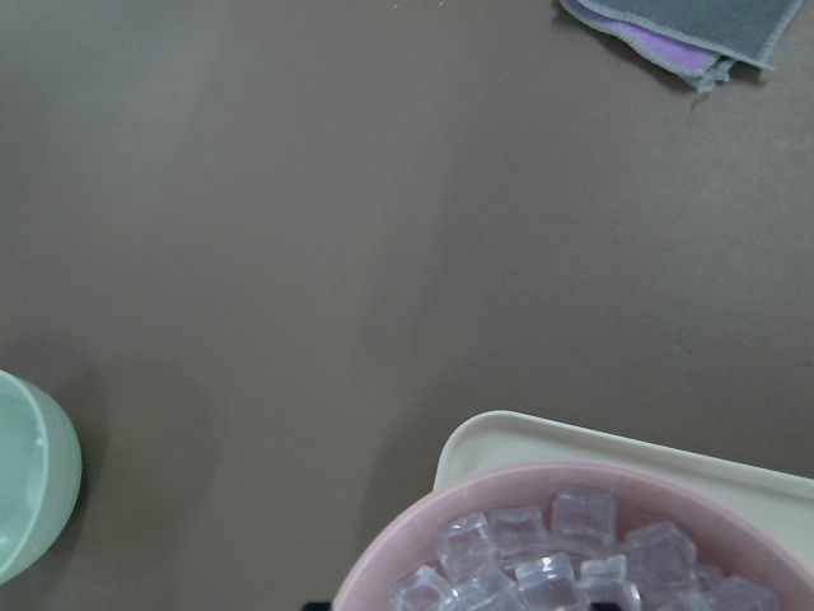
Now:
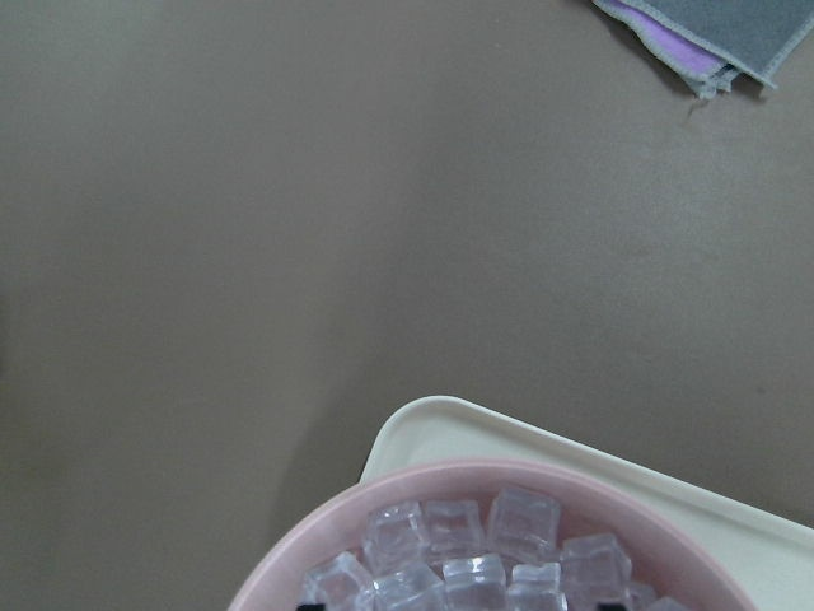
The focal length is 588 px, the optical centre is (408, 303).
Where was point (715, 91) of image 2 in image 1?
[713, 83]
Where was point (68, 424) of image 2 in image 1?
[165, 481]
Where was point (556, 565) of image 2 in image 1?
[621, 557]
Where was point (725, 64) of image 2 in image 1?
[719, 56]
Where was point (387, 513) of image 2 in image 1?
[456, 525]
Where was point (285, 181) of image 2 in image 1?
[324, 234]
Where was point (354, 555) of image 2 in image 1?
[432, 568]
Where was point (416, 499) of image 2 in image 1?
[481, 509]
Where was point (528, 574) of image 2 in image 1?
[596, 568]
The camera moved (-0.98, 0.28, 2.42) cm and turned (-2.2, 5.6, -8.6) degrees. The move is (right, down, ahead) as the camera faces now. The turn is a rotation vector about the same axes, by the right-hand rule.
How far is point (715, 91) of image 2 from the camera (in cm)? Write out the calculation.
In image 1: (713, 83)
Lens distortion: small
Corrected for the turn = (713, 83) rotated by (2.2, -5.6, 8.6) degrees = (677, 111)
Parallax in x = 677 - 715 = -38 px
Pixels from centre = 677 - 408 = 269 px
Depth = (focal length × move right - pixels from centre × move ahead) / parallax = (588 × (-0.98) - 269 × 2.42) / (-38) = (-576.24 - 650.98) / (-38) = -1227.22 / (-38) = 32.3 cm
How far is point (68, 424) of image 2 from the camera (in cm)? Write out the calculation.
In image 1: (165, 481)
Lens distortion: small
Corrected for the turn = (165, 481) rotated by (2.2, -5.6, 8.6) degrees = (74, 421)
Parallax in x = 74 - 68 = 6 px, too small to triangulate
Estimated depth ≈ 32.7 cm
